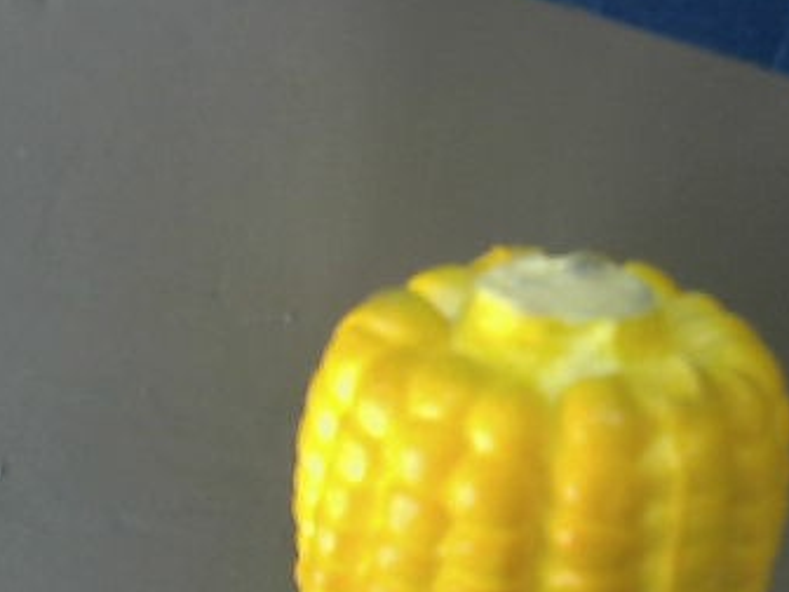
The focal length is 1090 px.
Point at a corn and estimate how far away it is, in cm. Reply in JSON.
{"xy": [543, 449], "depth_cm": 9.7}
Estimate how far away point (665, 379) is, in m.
0.101
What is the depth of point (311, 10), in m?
0.131
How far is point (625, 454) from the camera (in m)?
0.096
